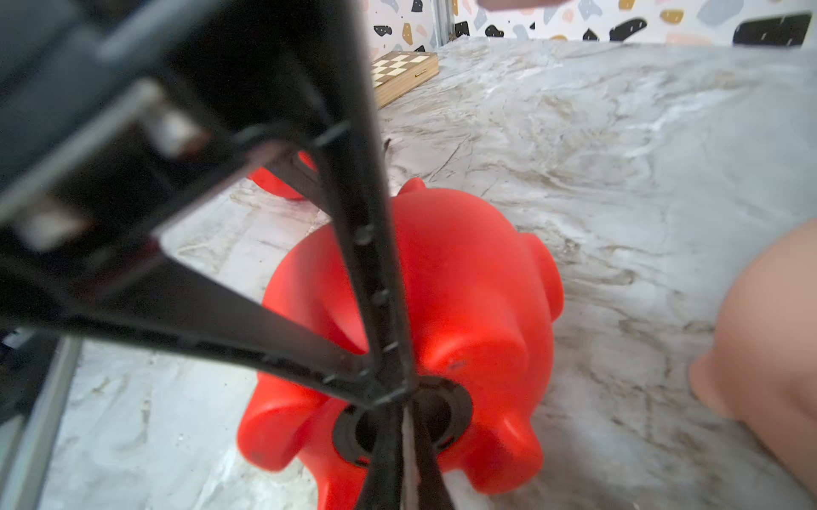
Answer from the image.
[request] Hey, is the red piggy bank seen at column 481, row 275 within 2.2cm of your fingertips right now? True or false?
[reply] false
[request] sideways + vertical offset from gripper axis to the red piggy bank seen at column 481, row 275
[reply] 2.1cm right; 4.7cm up
